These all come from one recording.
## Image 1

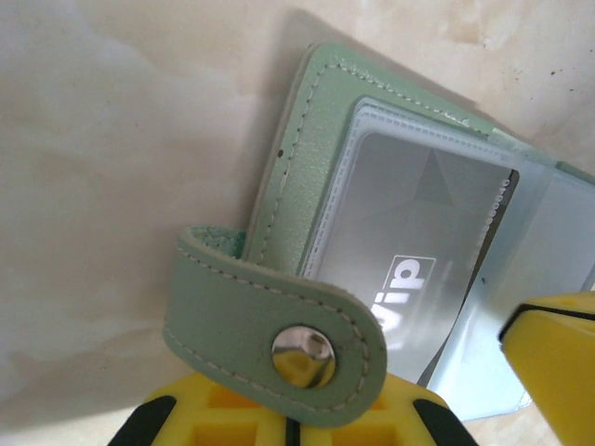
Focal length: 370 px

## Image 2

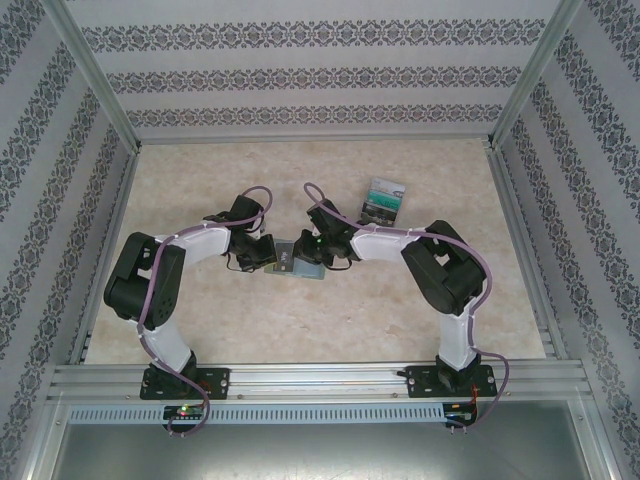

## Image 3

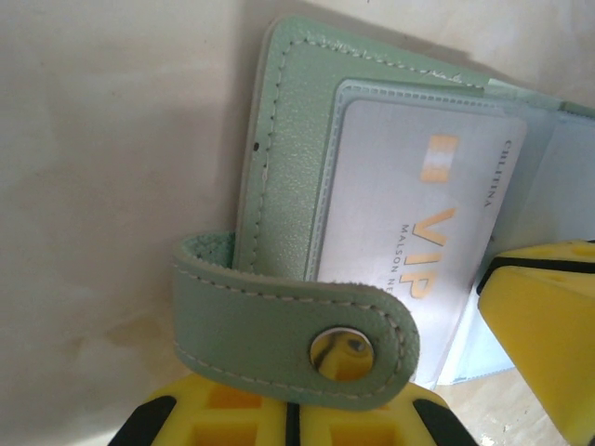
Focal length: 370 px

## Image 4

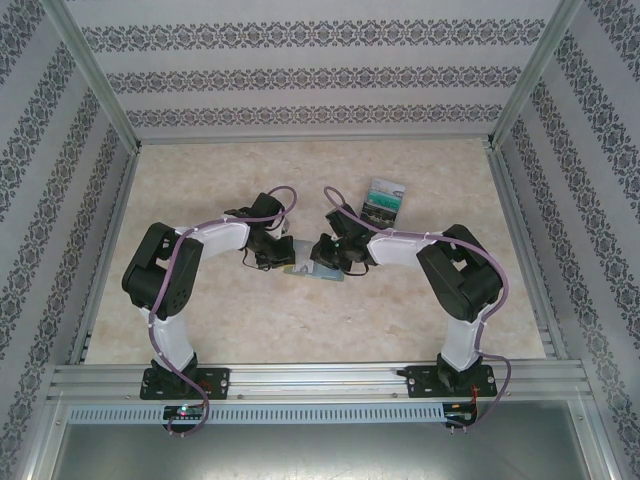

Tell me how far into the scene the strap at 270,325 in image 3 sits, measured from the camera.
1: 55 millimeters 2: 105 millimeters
1: 55 millimeters
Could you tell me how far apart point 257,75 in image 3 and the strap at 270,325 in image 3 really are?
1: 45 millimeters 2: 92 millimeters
1: 45 millimeters
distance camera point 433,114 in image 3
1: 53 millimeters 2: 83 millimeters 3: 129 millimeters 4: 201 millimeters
2: 83 millimeters
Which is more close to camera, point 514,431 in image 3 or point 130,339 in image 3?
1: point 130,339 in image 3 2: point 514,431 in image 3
1: point 130,339 in image 3
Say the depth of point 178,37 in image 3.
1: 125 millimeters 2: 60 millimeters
2: 60 millimeters
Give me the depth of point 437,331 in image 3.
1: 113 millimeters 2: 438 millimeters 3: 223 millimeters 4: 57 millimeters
1: 113 millimeters
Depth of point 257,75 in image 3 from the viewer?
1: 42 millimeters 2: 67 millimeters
2: 67 millimeters
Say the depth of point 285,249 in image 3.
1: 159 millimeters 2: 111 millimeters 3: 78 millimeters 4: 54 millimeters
3: 78 millimeters
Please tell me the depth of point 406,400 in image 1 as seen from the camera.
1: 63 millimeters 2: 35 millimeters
1: 63 millimeters
